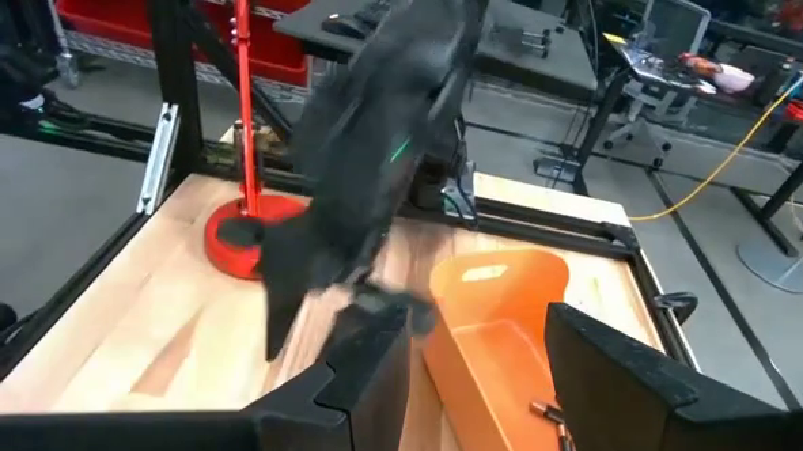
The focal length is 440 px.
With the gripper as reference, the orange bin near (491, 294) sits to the right.
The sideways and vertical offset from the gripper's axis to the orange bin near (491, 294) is 1.8 in to the right and 7.4 in down.
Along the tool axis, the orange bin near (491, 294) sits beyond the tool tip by 15.3 in.
